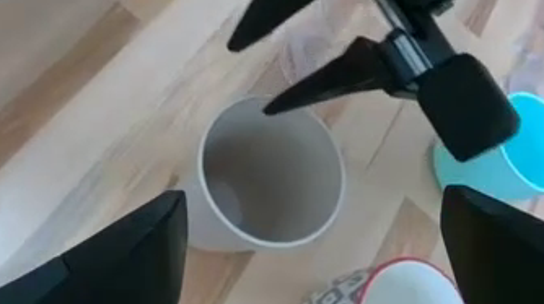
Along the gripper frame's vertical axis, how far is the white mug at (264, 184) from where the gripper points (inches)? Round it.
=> Down: 4 inches
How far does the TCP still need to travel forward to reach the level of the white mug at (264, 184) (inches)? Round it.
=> 9 inches
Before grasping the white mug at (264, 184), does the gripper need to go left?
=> Yep
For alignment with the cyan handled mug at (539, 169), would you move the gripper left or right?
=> Right
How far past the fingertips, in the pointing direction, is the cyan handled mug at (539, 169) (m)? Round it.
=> 0.32 metres
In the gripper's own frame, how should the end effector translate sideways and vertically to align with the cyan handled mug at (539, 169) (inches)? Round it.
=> Right: 9 inches, then down: 6 inches
